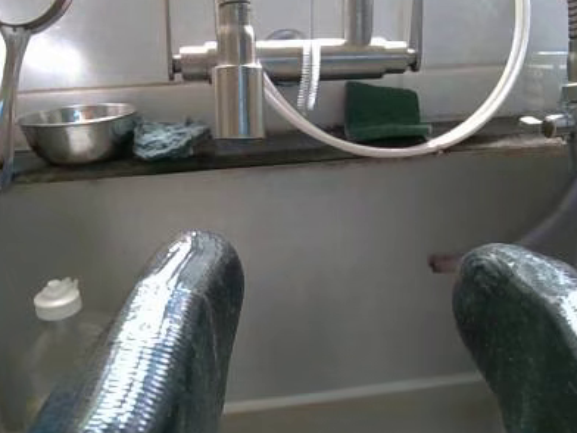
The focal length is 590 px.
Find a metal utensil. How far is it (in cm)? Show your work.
Location: (71, 133)
Endpoints: (29, 140), (133, 127)
Size in pixels = √((133 − 29)² + (140 − 127)²) = 105 px
Physical size ≈ 7.3 cm
Depth = focal length × physical size ÷ size in pixels = 590 × 7.3 ÷ 105 = 41.0 cm
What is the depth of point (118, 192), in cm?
43.9
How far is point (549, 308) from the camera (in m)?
0.074
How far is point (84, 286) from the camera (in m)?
0.460
